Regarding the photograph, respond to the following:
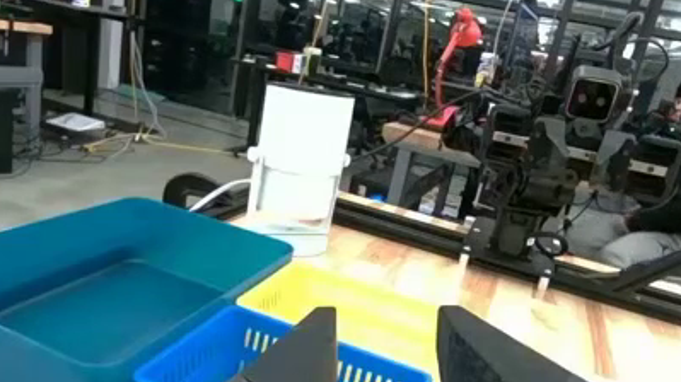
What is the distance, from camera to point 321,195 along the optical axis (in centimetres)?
66.9

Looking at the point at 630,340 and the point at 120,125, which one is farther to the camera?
the point at 120,125

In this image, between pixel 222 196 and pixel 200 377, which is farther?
pixel 222 196

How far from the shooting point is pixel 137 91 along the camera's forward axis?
4.47m

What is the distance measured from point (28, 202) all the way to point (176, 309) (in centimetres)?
270.1

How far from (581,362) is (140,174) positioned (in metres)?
3.42

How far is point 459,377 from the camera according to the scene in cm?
8.8

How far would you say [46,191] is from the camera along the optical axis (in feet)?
9.71

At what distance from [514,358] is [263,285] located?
0.37m

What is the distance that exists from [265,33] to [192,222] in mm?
3446

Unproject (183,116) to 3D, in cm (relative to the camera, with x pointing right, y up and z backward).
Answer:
(-125.9, 58.8, -449.0)

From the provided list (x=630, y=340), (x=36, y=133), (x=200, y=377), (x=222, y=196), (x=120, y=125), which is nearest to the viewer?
(x=200, y=377)

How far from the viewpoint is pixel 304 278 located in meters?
0.50

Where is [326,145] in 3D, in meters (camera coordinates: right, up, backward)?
(-0.016, 0.051, -0.646)

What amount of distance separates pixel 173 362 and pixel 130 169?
354.2 centimetres

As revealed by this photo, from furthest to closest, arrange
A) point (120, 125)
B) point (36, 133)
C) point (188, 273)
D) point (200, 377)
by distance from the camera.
point (120, 125)
point (36, 133)
point (188, 273)
point (200, 377)

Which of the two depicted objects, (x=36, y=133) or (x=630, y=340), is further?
(x=36, y=133)

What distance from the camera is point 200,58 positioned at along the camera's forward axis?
4.37 metres

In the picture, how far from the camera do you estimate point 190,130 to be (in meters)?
4.46

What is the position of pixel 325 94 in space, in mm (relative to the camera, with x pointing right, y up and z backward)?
(-17, 106, -627)

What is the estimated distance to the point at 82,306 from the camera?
0.46 metres

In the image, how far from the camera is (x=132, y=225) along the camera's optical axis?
21.79 inches

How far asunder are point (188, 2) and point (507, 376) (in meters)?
4.63
